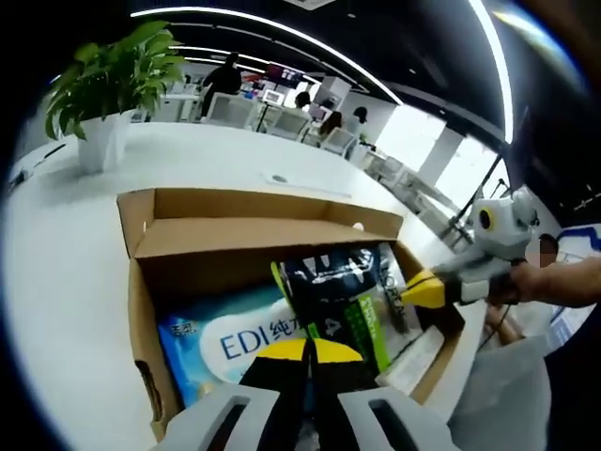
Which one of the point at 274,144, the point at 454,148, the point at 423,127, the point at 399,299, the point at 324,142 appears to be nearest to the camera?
the point at 399,299

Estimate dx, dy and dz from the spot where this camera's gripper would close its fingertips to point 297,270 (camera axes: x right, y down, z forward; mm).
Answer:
(-7, -35, 12)

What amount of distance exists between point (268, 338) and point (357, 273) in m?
0.090

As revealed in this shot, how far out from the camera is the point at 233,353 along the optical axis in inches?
4.76

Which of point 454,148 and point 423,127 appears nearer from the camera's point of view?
point 454,148

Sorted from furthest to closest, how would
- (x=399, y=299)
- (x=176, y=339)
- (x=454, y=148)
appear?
(x=454, y=148)
(x=399, y=299)
(x=176, y=339)

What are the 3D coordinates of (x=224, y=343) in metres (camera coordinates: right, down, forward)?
(-0.063, 0.070, 0.124)

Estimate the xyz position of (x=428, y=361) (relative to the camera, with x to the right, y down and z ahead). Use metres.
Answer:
(0.114, 0.110, 0.144)

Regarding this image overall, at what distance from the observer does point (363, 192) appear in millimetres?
726

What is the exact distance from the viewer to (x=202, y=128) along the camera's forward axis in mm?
635

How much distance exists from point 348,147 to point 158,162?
306.2cm

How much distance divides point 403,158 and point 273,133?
11.578 ft

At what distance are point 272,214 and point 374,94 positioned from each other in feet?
20.434

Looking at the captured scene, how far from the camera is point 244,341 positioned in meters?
0.130

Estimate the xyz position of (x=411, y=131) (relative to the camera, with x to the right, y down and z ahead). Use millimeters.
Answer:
(2512, -2887, 3884)

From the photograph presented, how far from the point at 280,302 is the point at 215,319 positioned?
57 mm

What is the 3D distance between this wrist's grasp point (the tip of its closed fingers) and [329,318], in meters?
0.017

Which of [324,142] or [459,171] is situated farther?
[459,171]

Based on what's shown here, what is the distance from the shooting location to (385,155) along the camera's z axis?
14.368ft

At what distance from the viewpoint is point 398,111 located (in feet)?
13.148

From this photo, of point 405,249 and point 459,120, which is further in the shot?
point 459,120

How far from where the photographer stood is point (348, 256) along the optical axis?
175 millimetres

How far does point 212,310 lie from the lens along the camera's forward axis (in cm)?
13.7

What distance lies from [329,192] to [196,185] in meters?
0.359

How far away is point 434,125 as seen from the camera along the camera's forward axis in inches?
134.11

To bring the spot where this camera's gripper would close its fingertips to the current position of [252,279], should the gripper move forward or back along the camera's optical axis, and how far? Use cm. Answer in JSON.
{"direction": "forward", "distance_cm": 3.2}

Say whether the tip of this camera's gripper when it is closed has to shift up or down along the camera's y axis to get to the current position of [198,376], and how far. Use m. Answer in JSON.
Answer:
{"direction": "down", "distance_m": 0.037}
